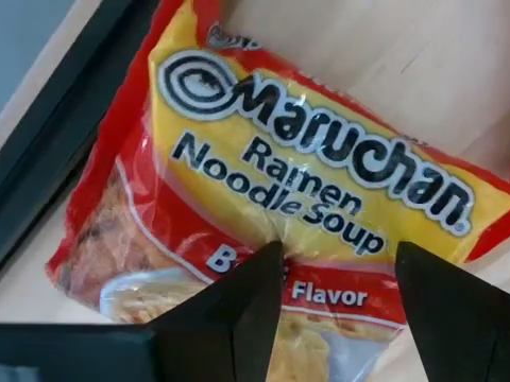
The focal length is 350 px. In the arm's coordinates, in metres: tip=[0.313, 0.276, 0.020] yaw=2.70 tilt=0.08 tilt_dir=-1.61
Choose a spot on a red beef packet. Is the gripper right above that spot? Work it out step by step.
Red beef packet: at (283, 202)
Going straight down, the gripper lands at: (338, 254)
Error right in the picture ≈ -0.017 m
Error up in the picture ≈ 0.018 m
Picture right, in the arm's axes = (cos(yaw), sin(yaw)) = (cos(2.70), sin(2.70)) = (-0.904, 0.427)
Picture up, in the arm's axes = (-sin(yaw), cos(yaw)) = (-0.427, -0.904)
Move = error right × picture right + error up × picture up = -0.017 × (-0.904, 0.427) + 0.018 × (-0.427, -0.904) = (0.008, -0.024) m
New position = tip + move = (0.313, 0.276) + (0.008, -0.024) = (0.321, 0.252) m
Length of the move = √(0.008² + (-0.024)²) = 0.025 m
Lined up (within 0.02 m)? 0.025 ≥ 0.02, so no
